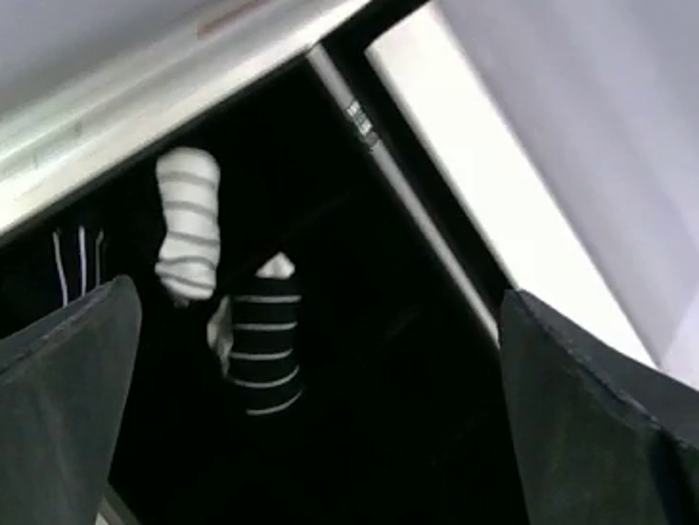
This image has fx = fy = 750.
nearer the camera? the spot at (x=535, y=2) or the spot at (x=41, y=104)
the spot at (x=535, y=2)
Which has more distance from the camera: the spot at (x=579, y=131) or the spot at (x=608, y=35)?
the spot at (x=579, y=131)
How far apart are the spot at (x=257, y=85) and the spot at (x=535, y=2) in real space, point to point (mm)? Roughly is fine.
165 millimetres
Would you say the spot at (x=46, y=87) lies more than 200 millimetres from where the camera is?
yep
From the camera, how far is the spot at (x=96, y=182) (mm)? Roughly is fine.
391 millimetres
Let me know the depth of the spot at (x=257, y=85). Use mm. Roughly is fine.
442 millimetres
